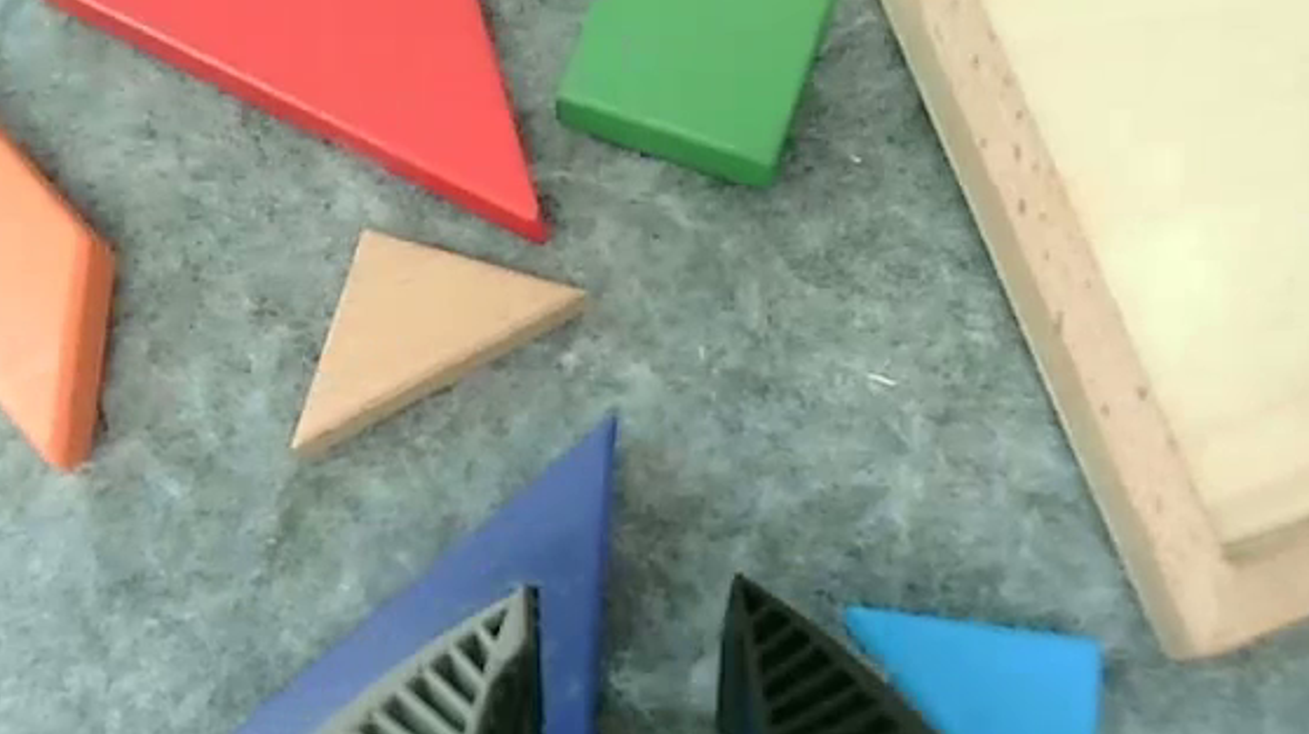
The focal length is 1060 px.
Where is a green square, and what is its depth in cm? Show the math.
Location: (702, 29)
Edges: (592, 12), (804, 82)
Size in pixels = √((804 − 592)² + (82 − 12)²) = 223 px
True size ≈ 3.4 cm
Depth = focal length × true size / size in pixels = 1060 × 3.4 / 223 = 16.2 cm
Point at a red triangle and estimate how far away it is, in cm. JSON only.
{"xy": [343, 26], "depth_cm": 16.3}
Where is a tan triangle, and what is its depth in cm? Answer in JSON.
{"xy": [428, 315], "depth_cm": 15.1}
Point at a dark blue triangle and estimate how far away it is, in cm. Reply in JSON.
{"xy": [543, 542], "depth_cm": 14.4}
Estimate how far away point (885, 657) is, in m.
0.142
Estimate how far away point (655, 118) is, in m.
0.159
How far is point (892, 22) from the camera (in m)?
0.162
